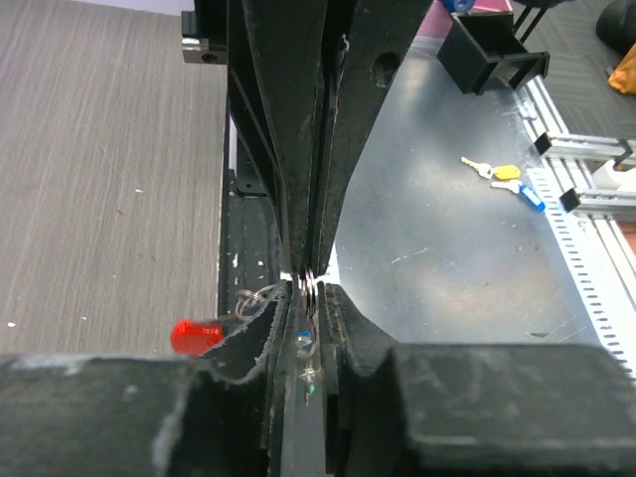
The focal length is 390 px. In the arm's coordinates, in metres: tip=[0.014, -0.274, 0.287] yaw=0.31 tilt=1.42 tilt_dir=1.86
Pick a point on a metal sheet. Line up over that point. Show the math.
Metal sheet: at (447, 268)
Going straight down, the gripper lands at: (310, 288)
Gap right in the picture ≈ 0.222 m
Gap up in the picture ≈ 0.161 m
Picture right, in the arm's axes = (cos(yaw), sin(yaw)) = (cos(0.31), sin(0.31)) = (0.952, 0.305)
Picture up, in the arm's axes = (-sin(yaw), cos(yaw)) = (-0.305, 0.952)
Move = gap right * picture right + gap up * picture up = 0.222 * (0.952, 0.305) + 0.161 * (-0.305, 0.952) = (0.162, 0.221) m
New position = tip + move = (0.014, -0.274) + (0.162, 0.221) = (0.176, -0.053) m
Length of the move = sqrt(0.162^2 + 0.221^2) = 0.274 m
Lined up already (within 0.02 m)? 0.274 >= 0.02, so no
